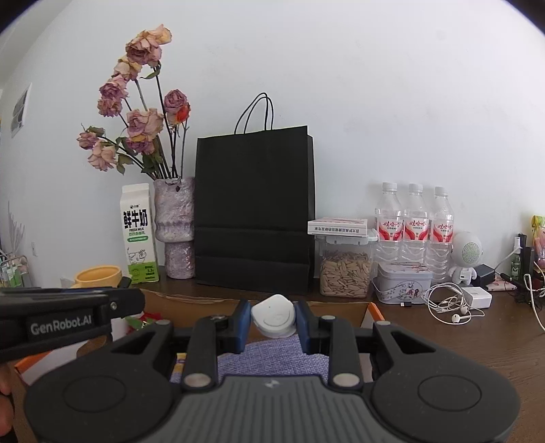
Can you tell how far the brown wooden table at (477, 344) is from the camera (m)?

0.262 m

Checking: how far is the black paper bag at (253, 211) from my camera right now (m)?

0.499 m

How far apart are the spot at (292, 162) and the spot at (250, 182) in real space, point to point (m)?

0.095 m

